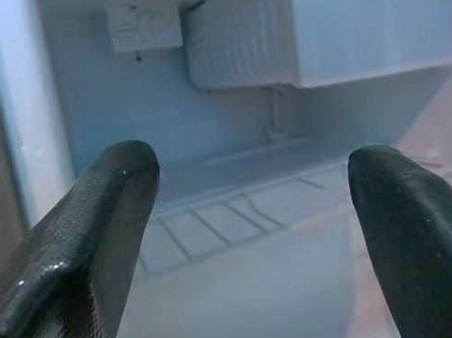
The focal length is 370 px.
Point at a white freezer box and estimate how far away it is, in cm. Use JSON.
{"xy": [332, 11], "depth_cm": 28.8}
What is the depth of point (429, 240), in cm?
6.5
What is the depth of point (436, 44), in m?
0.326
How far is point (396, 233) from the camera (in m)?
0.076
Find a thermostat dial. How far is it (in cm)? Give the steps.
Position in the image: (144, 27)
Edge pixels: (152, 10), (152, 40)
Size in the image = 40 - 10 = 30 px
Physical size: about 3.4 cm
Distance = focal length * physical size / size in the image = 370 * 3.4 / 30 = 41.9 cm
